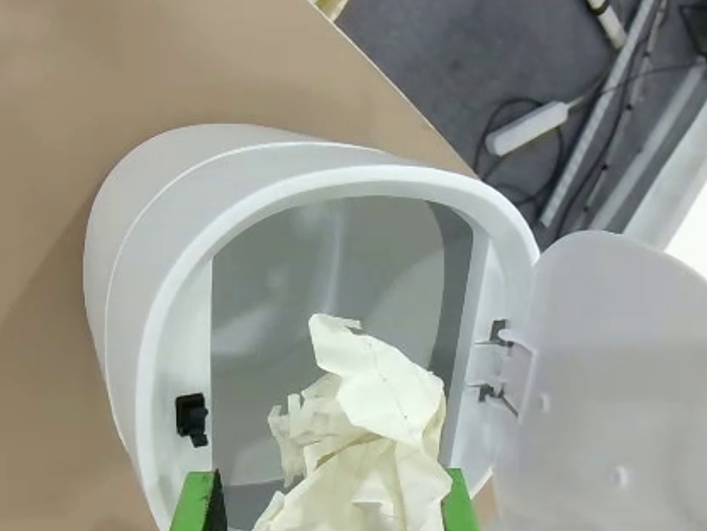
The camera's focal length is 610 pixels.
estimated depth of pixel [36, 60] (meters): 0.219
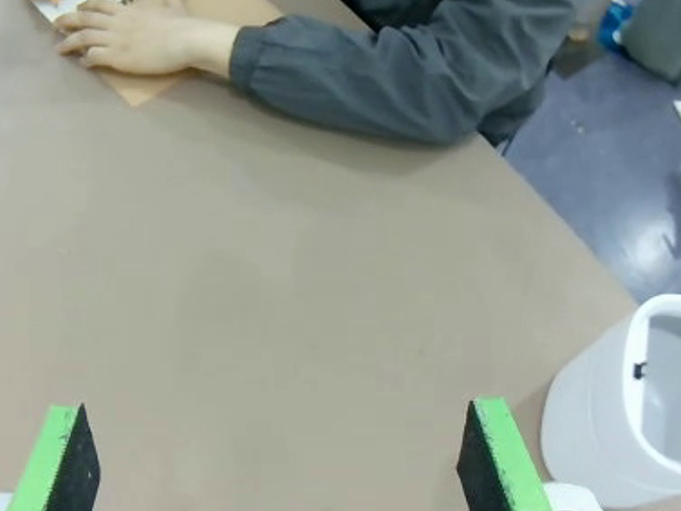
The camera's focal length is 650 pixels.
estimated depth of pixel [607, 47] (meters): 2.154
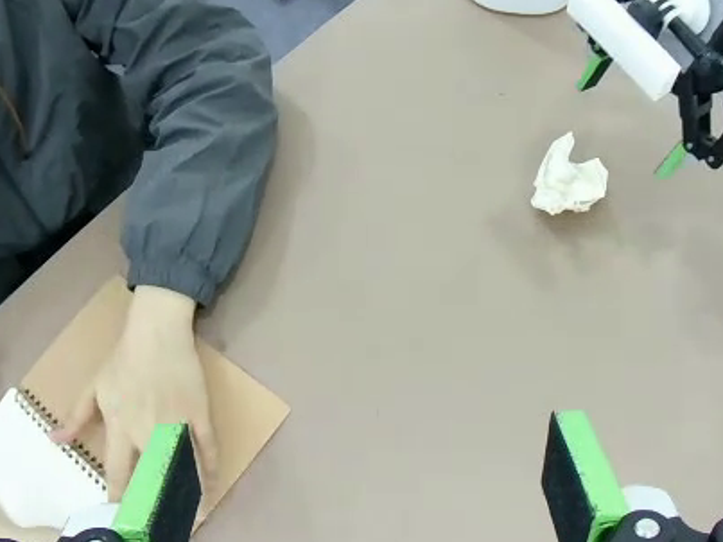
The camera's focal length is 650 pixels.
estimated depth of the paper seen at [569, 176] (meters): 0.542
